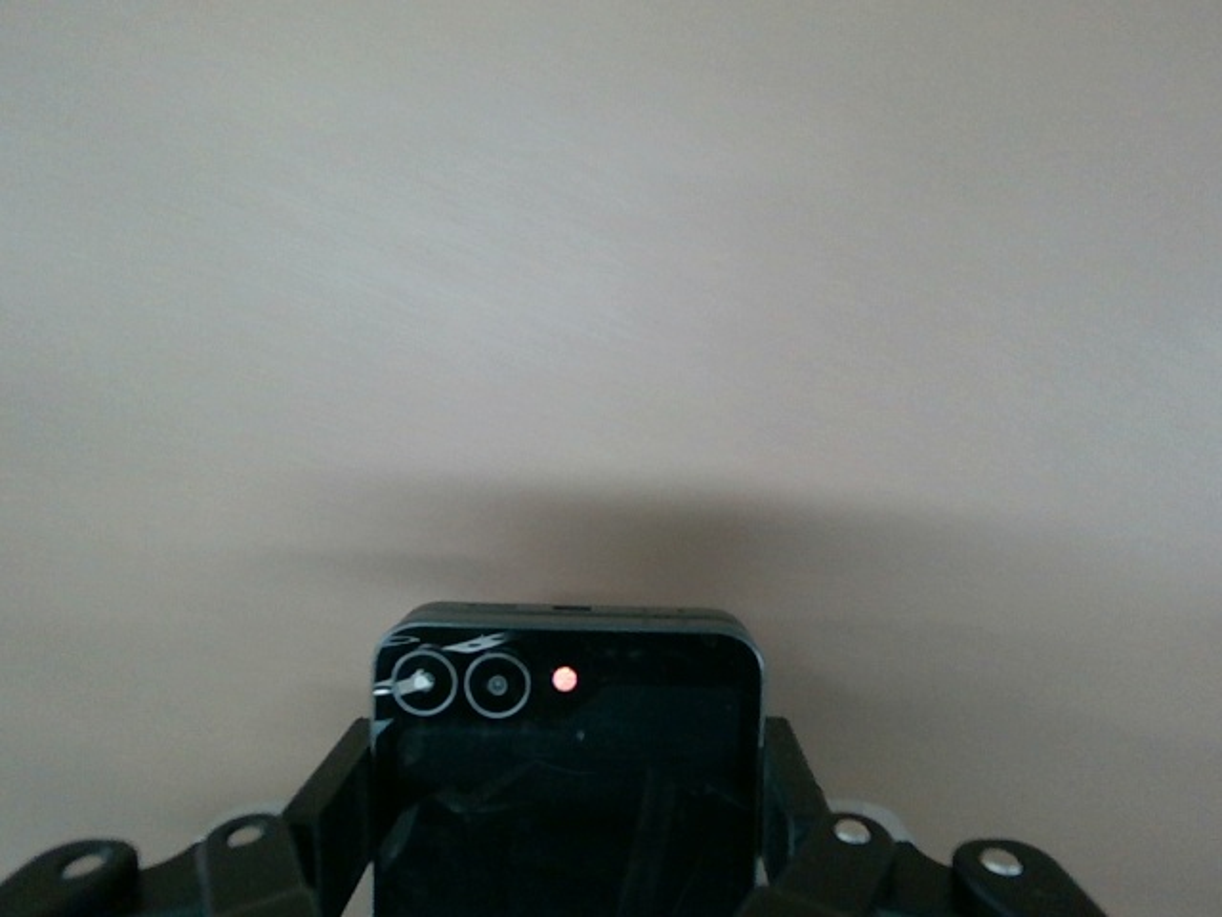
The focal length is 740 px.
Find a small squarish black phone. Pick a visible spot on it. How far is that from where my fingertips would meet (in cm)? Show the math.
Where the fingertips would meet: at (570, 746), depth ≈ 16.4 cm
Small squarish black phone: at (566, 749), depth ≈ 13.3 cm
Ahead = object depth - fingertip depth = 13.3 - 16.4 = -3.1 cm
Right of the fingertips ≈ 0.1 cm
Down from the fingertips ≈ -1.1 cm
Straight-line distance = √(ahead² + right² + down²) = √((-3.1)² + 0.1² + (-1.1)²) = 3.3 cm
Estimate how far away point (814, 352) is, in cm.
20.8
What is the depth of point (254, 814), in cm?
11.4
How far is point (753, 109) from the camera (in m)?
0.201
